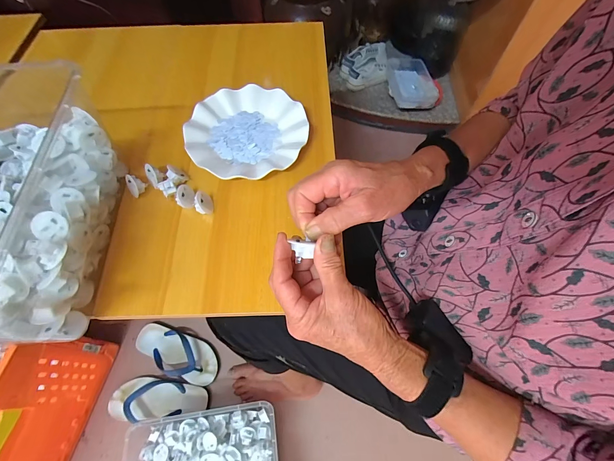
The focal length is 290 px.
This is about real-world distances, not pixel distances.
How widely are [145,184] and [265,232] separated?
18.7cm

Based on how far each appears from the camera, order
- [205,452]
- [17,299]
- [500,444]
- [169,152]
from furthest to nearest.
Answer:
[205,452]
[169,152]
[17,299]
[500,444]

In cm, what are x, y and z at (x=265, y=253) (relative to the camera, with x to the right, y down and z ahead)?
(-5.5, 3.1, 39.0)

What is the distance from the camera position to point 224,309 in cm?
34.8

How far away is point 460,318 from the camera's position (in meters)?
0.295

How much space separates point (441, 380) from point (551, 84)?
26.0cm

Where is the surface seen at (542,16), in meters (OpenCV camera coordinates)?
(0.591, -0.536, 0.740)

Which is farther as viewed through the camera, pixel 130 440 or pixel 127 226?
pixel 130 440

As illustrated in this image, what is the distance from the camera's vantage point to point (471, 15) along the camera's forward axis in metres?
0.986

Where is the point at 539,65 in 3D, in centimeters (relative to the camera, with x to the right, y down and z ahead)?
(23.5, -16.7, 29.7)

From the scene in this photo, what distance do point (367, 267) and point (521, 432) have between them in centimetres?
29.4

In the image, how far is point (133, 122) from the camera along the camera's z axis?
0.493m

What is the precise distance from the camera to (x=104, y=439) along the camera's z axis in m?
0.705

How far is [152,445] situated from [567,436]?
0.695 m

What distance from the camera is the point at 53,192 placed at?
34.3 cm

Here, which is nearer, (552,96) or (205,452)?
(552,96)

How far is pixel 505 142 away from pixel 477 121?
49 mm

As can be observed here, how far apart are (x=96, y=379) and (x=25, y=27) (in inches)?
33.44

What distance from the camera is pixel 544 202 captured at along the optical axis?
0.218m

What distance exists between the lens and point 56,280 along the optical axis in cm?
30.0

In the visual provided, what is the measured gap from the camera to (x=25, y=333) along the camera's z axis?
288 millimetres

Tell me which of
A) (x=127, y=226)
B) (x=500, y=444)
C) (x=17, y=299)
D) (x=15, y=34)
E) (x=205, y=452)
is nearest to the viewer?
(x=500, y=444)

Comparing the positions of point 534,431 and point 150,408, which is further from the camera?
point 150,408
